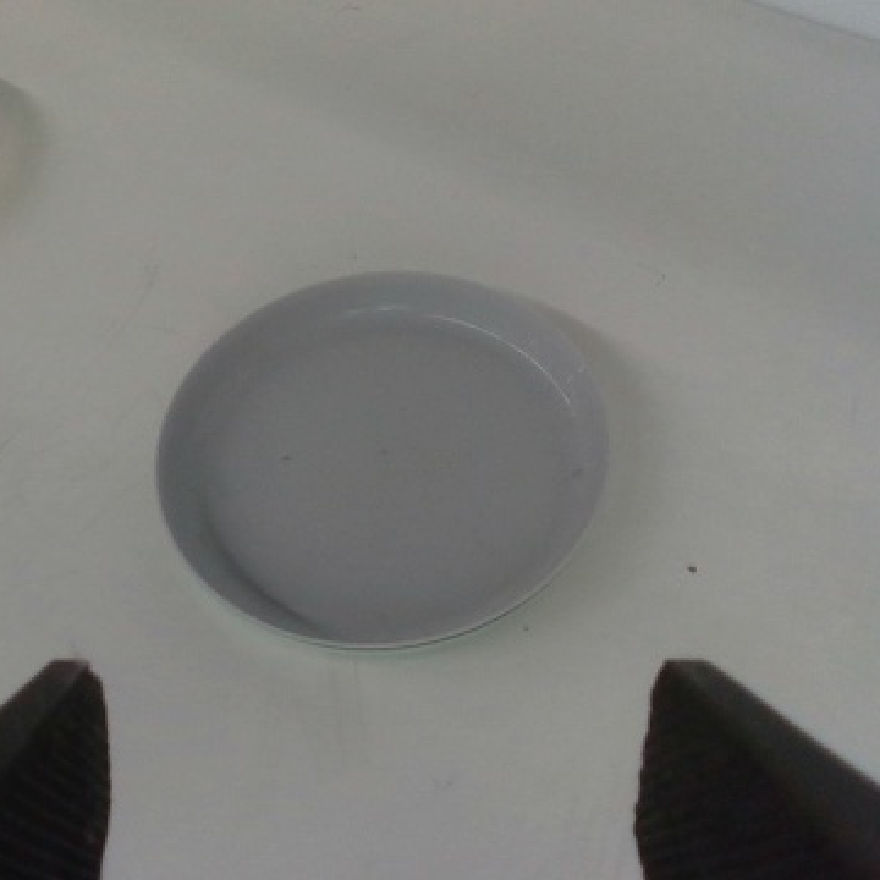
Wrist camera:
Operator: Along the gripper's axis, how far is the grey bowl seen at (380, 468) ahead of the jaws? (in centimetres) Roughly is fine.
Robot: I'd say 32 cm.
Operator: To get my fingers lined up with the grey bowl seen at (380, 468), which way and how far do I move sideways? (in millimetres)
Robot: Roughly 19 mm right for the grey bowl seen at (380, 468).
